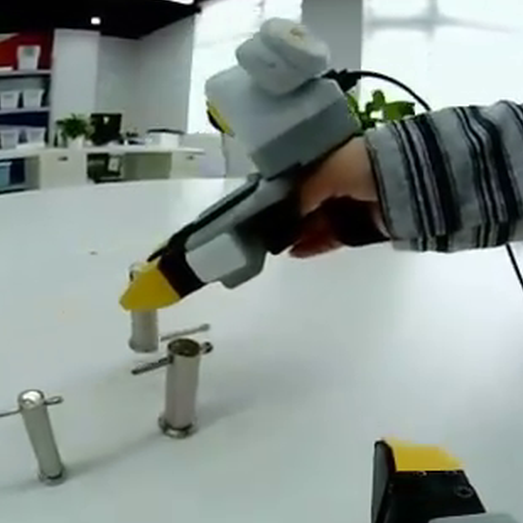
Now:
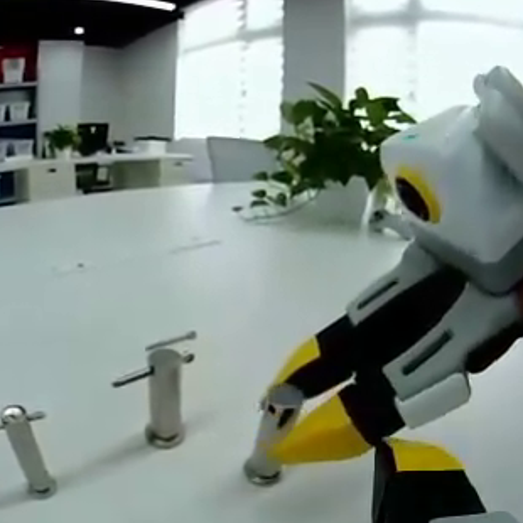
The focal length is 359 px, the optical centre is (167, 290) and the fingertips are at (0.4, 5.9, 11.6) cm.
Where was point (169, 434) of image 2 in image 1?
[183, 424]
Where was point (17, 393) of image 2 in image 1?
[32, 378]
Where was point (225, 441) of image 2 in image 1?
[235, 432]
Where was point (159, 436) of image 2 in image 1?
[172, 426]
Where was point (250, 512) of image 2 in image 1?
[255, 505]
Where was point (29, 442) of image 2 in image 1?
[44, 428]
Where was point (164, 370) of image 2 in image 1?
[183, 360]
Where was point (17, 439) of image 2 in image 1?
[32, 424]
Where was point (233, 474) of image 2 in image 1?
[242, 467]
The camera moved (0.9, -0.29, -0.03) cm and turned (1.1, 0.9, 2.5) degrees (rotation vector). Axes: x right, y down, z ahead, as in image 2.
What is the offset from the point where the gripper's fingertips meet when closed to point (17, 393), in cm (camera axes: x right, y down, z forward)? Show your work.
Match in image 1: (32, 378)
Lens distortion: significant, but it mostly cancels in the depth
With the camera's turn undone = (32, 378) rotated by (-1.1, -0.9, -2.5) degrees = (29, 392)
Shift in x = 29 − 17 = 12 px
Pixels from centre = 29 − 167 = -138 px
Depth = (focal length × move right − pixels from centre × move ahead) ÷ shift = (359 × 0.9 − (-138) × (-0.03)) ÷ 12 = (323.1 − 4.14) ÷ 12 = 318.96 ÷ 12 = 26.6 cm
Right of the camera ≈ -12.2 cm
Down from the camera ≈ 8.4 cm
Offset = (right, down, depth) − fingertips = (-12.2, 8.4, 26.6) − (0.4, 5.9, 11.6) = (-12.6, 2.5, 15.0) cm
Between the fingers? no
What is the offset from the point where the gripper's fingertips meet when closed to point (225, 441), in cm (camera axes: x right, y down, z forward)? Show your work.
Match in image 1: (235, 432)
Lens distortion: too large to triangulate
Depth by eye ≈ 22.2 cm
Right of the camera ≈ 3.8 cm
Down from the camera ≈ 10.0 cm
Offset = (right, down, depth) − fingertips = (3.8, 10.0, 22.2) − (0.4, 5.9, 11.6) = (3.4, 4.1, 10.6) cm
Between the fingers? no
